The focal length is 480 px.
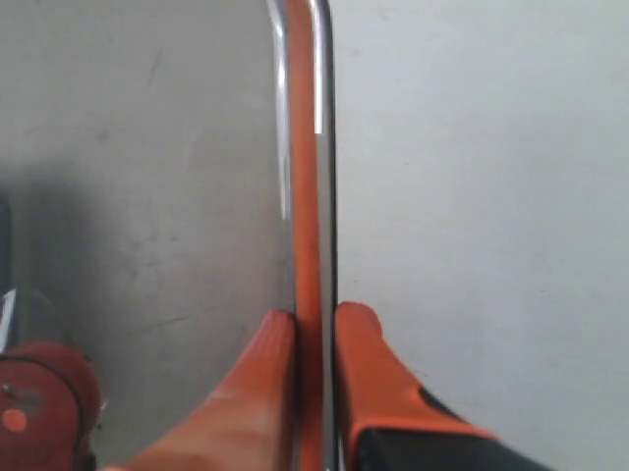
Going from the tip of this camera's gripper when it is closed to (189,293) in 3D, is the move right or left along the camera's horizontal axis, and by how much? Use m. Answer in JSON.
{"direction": "left", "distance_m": 0.071}

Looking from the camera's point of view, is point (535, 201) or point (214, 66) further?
point (214, 66)

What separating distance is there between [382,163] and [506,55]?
0.087m

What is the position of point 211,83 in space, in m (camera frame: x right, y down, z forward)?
(-0.060, -0.078, 0.290)

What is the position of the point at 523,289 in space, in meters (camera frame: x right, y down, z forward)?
(0.105, 0.038, 0.244)

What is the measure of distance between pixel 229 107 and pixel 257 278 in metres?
0.102

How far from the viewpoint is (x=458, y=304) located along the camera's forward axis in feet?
0.817

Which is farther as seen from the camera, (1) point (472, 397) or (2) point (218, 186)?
(2) point (218, 186)

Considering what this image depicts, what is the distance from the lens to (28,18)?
31.8 centimetres

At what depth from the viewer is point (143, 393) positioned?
0.270 meters

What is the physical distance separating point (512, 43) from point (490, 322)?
148 millimetres

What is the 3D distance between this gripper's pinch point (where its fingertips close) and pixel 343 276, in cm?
14.2

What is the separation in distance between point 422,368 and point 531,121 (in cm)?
14.0

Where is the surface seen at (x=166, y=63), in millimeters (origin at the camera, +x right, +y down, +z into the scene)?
(-89, -92, 297)

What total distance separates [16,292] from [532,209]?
0.296m

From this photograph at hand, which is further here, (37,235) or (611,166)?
(37,235)

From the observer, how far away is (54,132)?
304 millimetres

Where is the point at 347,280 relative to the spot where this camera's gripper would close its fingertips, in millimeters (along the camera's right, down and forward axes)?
(17, 2, 141)

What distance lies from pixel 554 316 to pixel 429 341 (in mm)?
61

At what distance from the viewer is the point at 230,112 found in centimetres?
28.5

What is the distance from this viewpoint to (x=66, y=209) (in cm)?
29.5

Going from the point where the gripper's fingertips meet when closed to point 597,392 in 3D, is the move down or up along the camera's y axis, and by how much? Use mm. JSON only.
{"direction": "down", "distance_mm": 51}

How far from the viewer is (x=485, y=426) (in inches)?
9.42

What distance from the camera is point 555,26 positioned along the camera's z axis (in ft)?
0.851

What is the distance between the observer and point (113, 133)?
0.297 m
